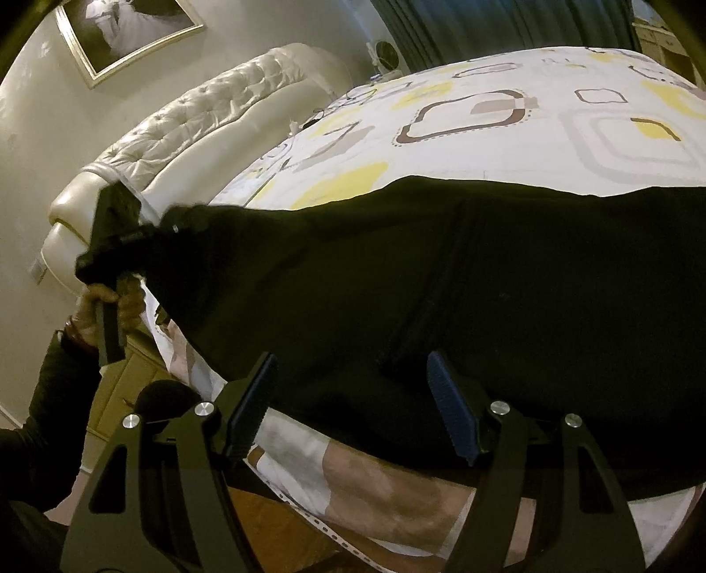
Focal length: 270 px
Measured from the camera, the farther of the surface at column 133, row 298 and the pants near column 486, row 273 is the surface at column 133, row 298.
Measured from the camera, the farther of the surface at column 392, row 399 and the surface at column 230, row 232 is the surface at column 230, row 232.
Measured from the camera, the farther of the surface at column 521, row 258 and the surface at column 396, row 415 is the surface at column 521, row 258.
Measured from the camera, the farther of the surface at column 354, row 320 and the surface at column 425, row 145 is the surface at column 425, row 145.
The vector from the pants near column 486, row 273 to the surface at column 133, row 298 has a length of 34.4 cm.
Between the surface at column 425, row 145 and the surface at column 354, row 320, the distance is 31.0 cm.
